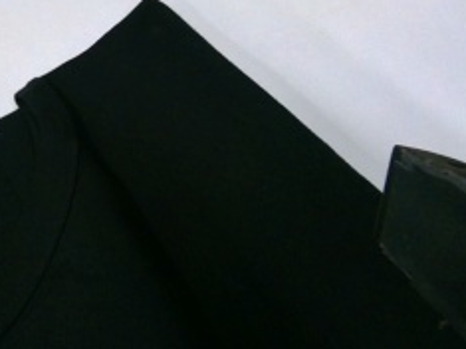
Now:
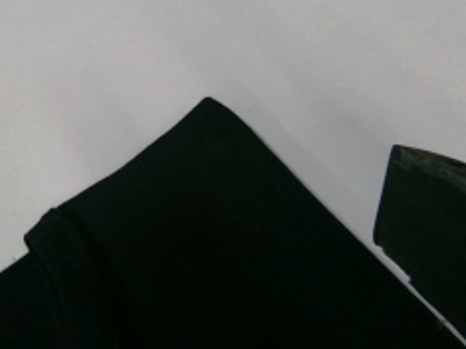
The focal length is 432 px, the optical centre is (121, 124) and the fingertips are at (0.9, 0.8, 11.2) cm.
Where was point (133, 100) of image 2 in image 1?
[95, 7]
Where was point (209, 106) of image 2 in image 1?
[150, 4]
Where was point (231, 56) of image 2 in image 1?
out of view
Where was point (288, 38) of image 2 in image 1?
out of view
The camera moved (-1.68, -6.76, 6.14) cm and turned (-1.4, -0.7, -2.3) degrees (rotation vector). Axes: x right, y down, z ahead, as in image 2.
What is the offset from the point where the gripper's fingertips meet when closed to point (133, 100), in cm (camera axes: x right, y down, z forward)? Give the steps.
Same point in image 1: (95, 7)
Lens distortion: small
Without the rotation = (95, 7) rotated by (1.4, 0.7, 2.3) degrees = (105, -5)
Disparity in y = -5 - 100 = -105 px
Pixels from centre = -5 - 124 = -129 px
Depth = (focal length * move down - pixels from centre * move ahead) / disparity = (432 * (-6.76) - (-129) * 6.14) / (-105) = (-2920.32 - (-792.06)) / (-105) = -2128.26 / (-105) = 20.3 cm
Right of the camera = (x - centre x) * depth / focal length = (133 - 121) * 20.3 / 432 = 0.6 cm
Down from the camera = (y - centre y) * depth / focal length = (100 - 124) * 20.3 / 432 = -1.1 cm
Offset = (right, down, depth) - fingertips = (0.6, -1.1, 20.3) - (0.9, 0.8, 11.2) = (-0.3, -1.9, 9.1) cm
Between the fingers? no
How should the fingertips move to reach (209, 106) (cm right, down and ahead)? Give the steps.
Same point in image 1: (150, 4)
Lens distortion: small
Without the rotation = (150, 4) rotated by (1.4, 0.7, 2.3) degrees = (161, -6)
Disparity in y = -6 - 106 = -112 px
Pixels from centre = -6 - 124 = -130 px
Depth = (focal length * move down - pixels from centre * move ahead) / disparity = (432 * (-6.76) - (-130) * 6.14) / (-112) = (-2920.32 - (-798.2)) / (-112) = -2122.12 / (-112) = 18.9 cm
Right of the camera = (x - centre x) * depth / focal length = (209 - 121) * 18.9 / 432 = 3.8 cm
Down from the camera = (y - centre y) * depth / focal length = (106 - 124) * 18.9 / 432 = -0.8 cm
Offset = (right, down, depth) - fingertips = (3.8, -0.8, 18.9) - (0.9, 0.8, 11.2) = (2.9, -1.6, 7.7) cm
Between the fingers? no
